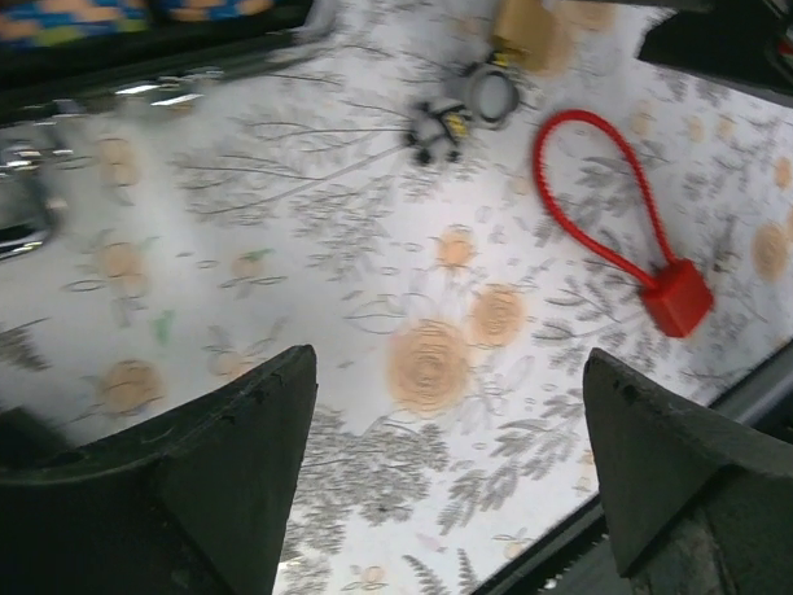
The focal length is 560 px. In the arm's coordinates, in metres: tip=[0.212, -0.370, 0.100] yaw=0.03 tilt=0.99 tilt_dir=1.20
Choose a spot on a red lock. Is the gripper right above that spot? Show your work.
Red lock: pixel (677, 296)
Where the gripper would land: (335, 336)
Error right in the image ~ 0.184 m
Error up in the image ~ 0.017 m
Image right, in the arm's axes = (cos(yaw), sin(yaw)) = (cos(0.03), sin(0.03)) = (1.000, 0.030)
Image up, in the arm's axes = (-sin(yaw), cos(yaw)) = (-0.030, 1.000)
Move = error right * image right + error up * image up = 0.184 * (1.000, 0.030) + 0.017 * (-0.030, 1.000) = (0.183, 0.023) m
New position = tip + move = (0.212, -0.370) + (0.183, 0.023) = (0.395, -0.347) m
Length of the move = sqrt(0.183**2 + 0.023**2) = 0.184 m
Lined up (within 0.02 m)? 0.184 >= 0.02, so no
